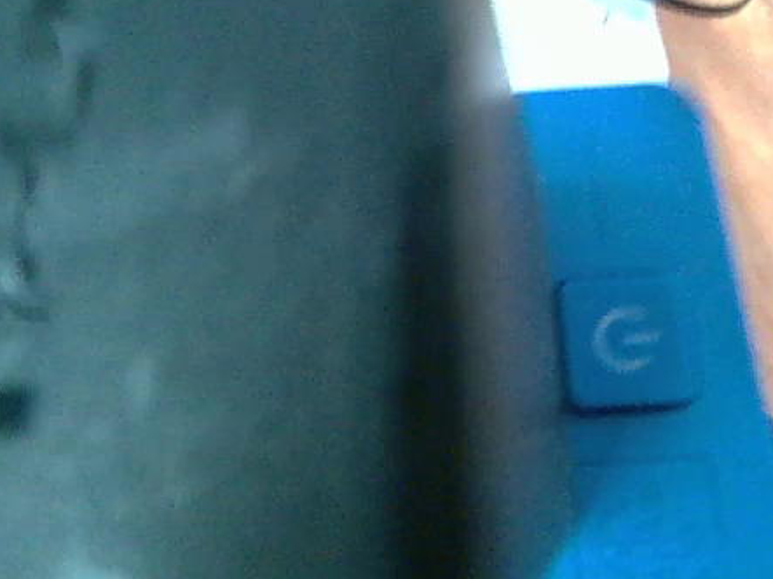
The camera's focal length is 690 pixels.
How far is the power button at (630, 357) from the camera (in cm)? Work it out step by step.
Real span ~ 1.1 cm
Endpoints: (626, 280), (633, 405)
Span in pixels = sqrt((633 - 626)**2 + (405 - 280)**2) = 125 px
Depth = focal length * real span / span in pixels = 690 * 1.1 / 125 = 6.1 cm
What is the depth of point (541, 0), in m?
0.188
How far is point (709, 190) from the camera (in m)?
0.070
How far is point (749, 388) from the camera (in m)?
0.063
